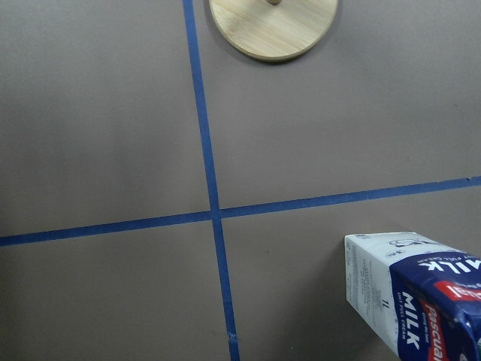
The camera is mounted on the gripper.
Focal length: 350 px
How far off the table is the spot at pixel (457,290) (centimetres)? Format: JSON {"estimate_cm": 16.2}
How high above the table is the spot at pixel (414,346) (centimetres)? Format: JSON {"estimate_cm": 12.5}
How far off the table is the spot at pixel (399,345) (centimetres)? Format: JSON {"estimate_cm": 11.2}
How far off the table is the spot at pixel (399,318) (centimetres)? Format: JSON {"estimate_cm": 11.2}
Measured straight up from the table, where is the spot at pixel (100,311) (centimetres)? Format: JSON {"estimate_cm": 0.0}
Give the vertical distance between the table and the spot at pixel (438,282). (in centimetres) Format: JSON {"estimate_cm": 15.1}
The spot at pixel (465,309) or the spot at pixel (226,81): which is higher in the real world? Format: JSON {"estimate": "spot at pixel (465,309)"}
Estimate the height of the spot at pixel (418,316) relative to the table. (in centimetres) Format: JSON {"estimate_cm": 13.0}
